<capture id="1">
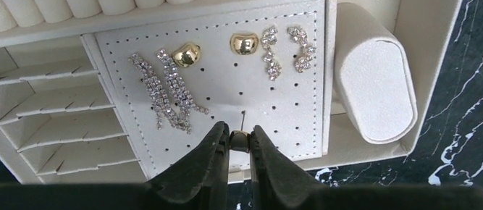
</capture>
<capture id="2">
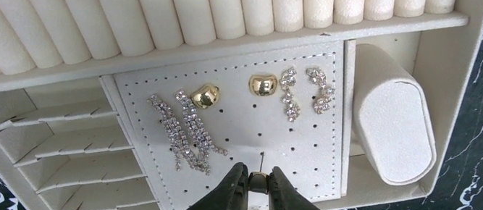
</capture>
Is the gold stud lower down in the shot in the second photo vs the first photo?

Yes

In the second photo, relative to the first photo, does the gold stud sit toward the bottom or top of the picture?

Bottom

